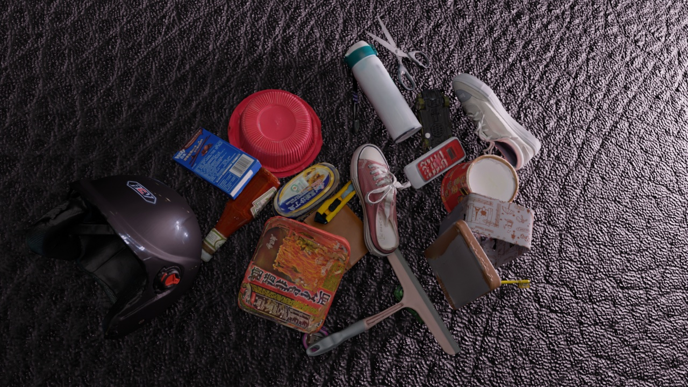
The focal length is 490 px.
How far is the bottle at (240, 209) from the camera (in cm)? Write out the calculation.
Opposite edges: (277, 179), (201, 256)
Physical size across the view ~ 20.7 cm
Size in pixels = sqrt((277 - 201)**2 + (256 - 179)**2) = 108 px
Distance = focal length * physical size / size in pixels = 490 * 20.7 / 108 = 93.9 cm
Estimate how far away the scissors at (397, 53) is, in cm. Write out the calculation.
Opposite edges: (377, 20), (429, 62)
Physical size across the view ~ 14.5 cm
Size in pixels = sqrt((429 - 377)**2 + (62 - 20)**2) = 67 px
Distance = focal length * physical size / size in pixels = 490 * 14.5 / 67 = 106.0 cm
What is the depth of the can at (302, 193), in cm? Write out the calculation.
Opposite edges: (276, 214), (335, 167)
Physical size across the view ~ 14.8 cm
Size in pixels = sqrt((335 - 276)**2 + (214 - 167)**2) = 75 px
Distance = focal length * physical size / size in pixels = 490 * 14.8 / 75 = 96.7 cm
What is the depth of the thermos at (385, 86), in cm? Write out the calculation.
Opposite edges: (353, 44), (410, 136)
Physical size across the view ~ 22.9 cm
Size in pixels = sqrt((410 - 353)**2 + (136 - 44)**2) = 108 px
Distance = focal length * physical size / size in pixels = 490 * 22.9 / 108 = 103.9 cm
